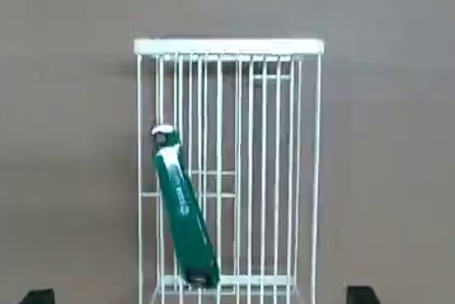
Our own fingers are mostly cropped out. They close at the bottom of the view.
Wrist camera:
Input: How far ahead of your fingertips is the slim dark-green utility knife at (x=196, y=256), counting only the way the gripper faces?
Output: 30.6 centimetres or so.
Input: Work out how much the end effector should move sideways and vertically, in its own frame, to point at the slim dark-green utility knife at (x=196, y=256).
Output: Go 2.8 centimetres left and 11.4 centimetres down.
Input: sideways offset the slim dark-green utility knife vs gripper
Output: Around 2.8 centimetres left.
